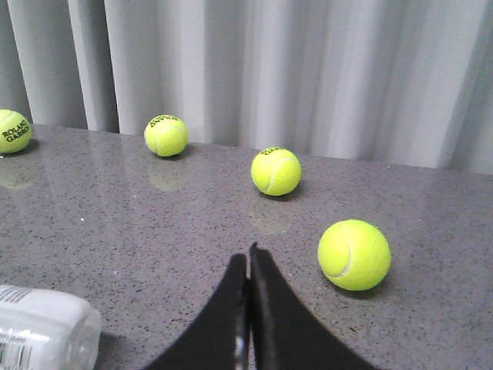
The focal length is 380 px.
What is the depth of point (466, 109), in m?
0.605
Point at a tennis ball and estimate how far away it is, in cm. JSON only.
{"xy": [355, 256], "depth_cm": 34.4}
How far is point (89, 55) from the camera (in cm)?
65.3
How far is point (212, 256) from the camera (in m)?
0.409
